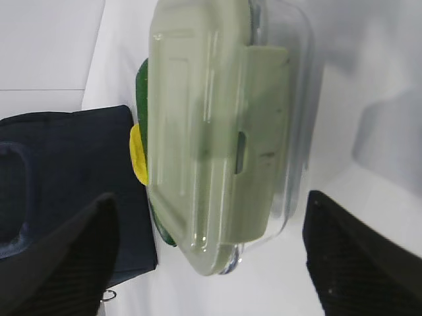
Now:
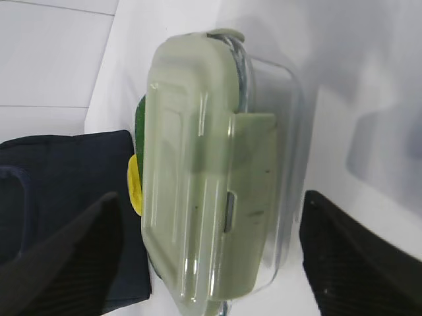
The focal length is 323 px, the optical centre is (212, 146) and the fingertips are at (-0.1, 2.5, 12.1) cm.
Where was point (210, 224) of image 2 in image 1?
[221, 167]
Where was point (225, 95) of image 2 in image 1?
[236, 25]
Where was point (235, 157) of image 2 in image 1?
[246, 95]
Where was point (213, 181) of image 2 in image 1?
[223, 123]
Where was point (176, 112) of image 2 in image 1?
[182, 60]
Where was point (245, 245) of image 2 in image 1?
[256, 187]
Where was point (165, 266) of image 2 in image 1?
[174, 220]
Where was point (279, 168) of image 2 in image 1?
[290, 110]
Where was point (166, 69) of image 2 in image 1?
[170, 16]
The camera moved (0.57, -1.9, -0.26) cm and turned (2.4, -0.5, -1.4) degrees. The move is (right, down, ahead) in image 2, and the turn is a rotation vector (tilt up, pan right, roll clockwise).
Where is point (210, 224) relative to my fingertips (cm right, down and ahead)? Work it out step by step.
In image 1: (221, 167)
Lens distortion: small
Without the rotation = (221, 167) rotated by (-2.4, 0.5, 1.4) degrees = (223, 181)
Disparity in y = 181 - 224 = -43 px
Pixels from centre = 181 - 146 = 35 px
Depth = (focal length * move down - pixels from centre * move ahead) / disparity = (323 * (-1.9) - 35 * (-0.26)) / (-43) = (-613.7 - (-9.1)) / (-43) = -604.6 / (-43) = 14.1 cm
Right of the camera = (x - centre x) * depth / focal length = (210 - 212) * 14.1 / 323 = -0.1 cm
Down from the camera = (y - centre y) * depth / focal length = (224 - 146) * 14.1 / 323 = 3.4 cm
Offset = (right, down, depth) - fingertips = (-0.1, 3.4, 14.1) - (-0.1, 2.5, 12.1) = (0.0, 0.9, 2.0) cm
Between the fingers? maybe
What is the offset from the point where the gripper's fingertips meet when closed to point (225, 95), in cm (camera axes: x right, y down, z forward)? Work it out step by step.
In image 1: (236, 25)
Lens distortion: small
Without the rotation = (236, 25) rotated by (-2.4, 0.5, 1.4) degrees = (241, 41)
Disparity in y = 41 - 95 = -54 px
Pixels from centre = 41 - 146 = -105 px
Depth = (focal length * move down - pixels from centre * move ahead) / disparity = (323 * (-1.9) - (-105) * (-0.26)) / (-54) = (-613.7 - 27.3) / (-54) = -641 / (-54) = 11.9 cm
Right of the camera = (x - centre x) * depth / focal length = (225 - 212) * 11.9 / 323 = 0.5 cm
Down from the camera = (y - centre y) * depth / focal length = (95 - 146) * 11.9 / 323 = -1.9 cm
Offset = (right, down, depth) - fingertips = (0.5, -1.9, 11.9) - (-0.1, 2.5, 12.1) = (0.6, -4.4, -0.2) cm
Between the fingers? no
